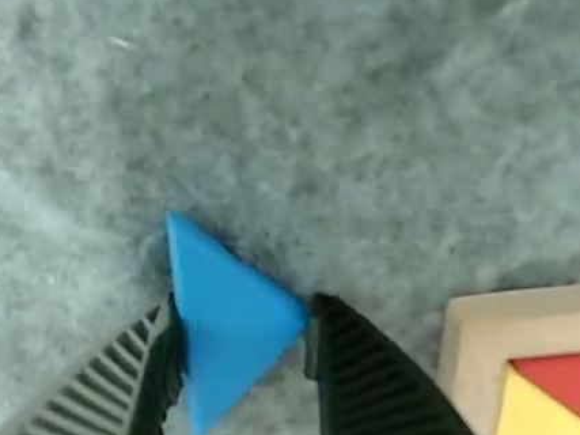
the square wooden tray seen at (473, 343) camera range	0.114 m
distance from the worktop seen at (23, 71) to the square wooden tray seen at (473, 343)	0.089 m
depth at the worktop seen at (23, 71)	0.095 m
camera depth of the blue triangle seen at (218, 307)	0.107 m
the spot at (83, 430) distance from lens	0.085 m
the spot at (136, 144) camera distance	0.102 m
